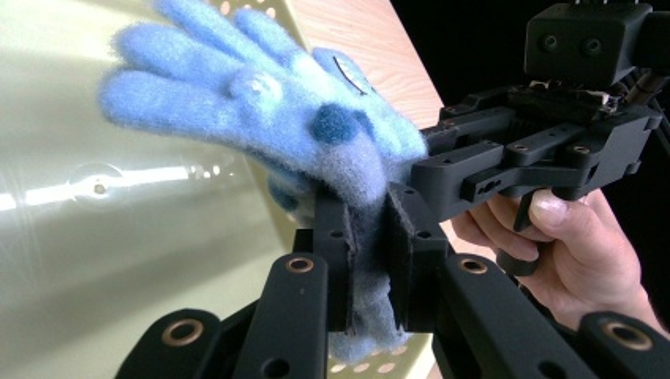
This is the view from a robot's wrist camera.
Report the depth value at the glove at <261, 103>. Measure in millimetres.

84 mm

Has point <127, 187> got more than 80 mm of space between it and the camera? Yes or no?

Yes

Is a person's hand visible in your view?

Yes, on the right.

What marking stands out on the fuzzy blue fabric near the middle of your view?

It has a darker blue round spot on it.

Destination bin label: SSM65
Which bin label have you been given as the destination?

The destination bin label is SSM65.

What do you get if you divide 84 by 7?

84 divided by 7 is 12.

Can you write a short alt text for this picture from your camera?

A black gripper holds fuzzy blue knitwear over a pale plastic container while a person's hand grips a black device nearby.

